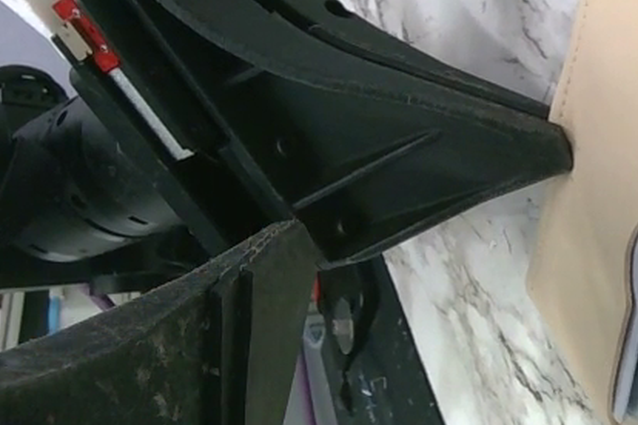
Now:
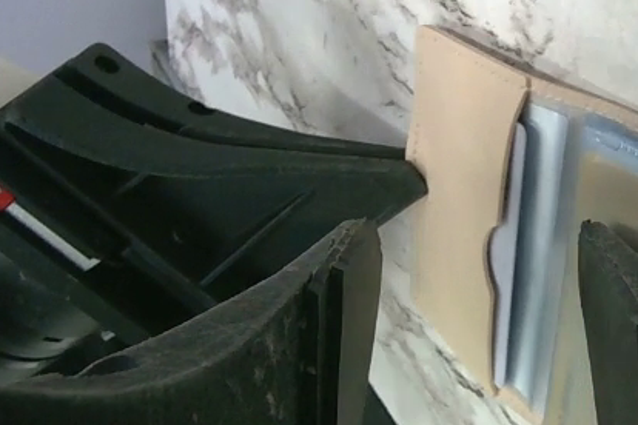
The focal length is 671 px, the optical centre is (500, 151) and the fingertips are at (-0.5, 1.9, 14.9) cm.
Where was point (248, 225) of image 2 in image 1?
[358, 155]
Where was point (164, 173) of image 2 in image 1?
[280, 72]
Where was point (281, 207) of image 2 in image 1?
[399, 143]
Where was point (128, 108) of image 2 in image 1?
out of view
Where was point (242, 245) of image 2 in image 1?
[346, 176]
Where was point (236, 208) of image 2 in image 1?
[349, 132]
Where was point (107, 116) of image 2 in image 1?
out of view
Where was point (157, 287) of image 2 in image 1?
[248, 197]
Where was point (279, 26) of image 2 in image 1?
out of view
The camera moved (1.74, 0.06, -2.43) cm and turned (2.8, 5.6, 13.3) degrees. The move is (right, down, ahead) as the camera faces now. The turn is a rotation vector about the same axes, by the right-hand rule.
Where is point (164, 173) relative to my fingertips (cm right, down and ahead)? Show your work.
Same point in image 1: (280, 72)
Lens distortion: too large to triangulate
Estimated depth: about 19.5 cm
Right of the camera = (x - centre x) * depth / focal length = (164 - 500) * 19.5 / 671 = -9.8 cm
Down from the camera = (y - centre y) * depth / focal length = (173 - 151) * 19.5 / 671 = 0.6 cm
From the fingertips = (right, down, depth) - fingertips = (-9.8, 0.6, 19.5) - (-0.5, 1.9, 14.9) = (-9.3, -1.3, 4.6) cm
Would the fingertips close on that exact spot? no
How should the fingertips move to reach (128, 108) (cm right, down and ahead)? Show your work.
Same point in image 1: out of view, so can't triangulate
Estimated depth: about 21.3 cm
Right of the camera = (x - centre x) * depth / focal length = (128 - 500) * 21.3 / 671 = -11.8 cm
Down from the camera = (y - centre y) * depth / focal length = (108 - 151) * 21.3 / 671 = -1.4 cm
From the fingertips = (right, down, depth) - fingertips = (-11.8, -1.4, 21.3) - (-0.5, 1.9, 14.9) = (-11.3, -3.3, 6.4) cm
Would the fingertips close on that exact spot? no
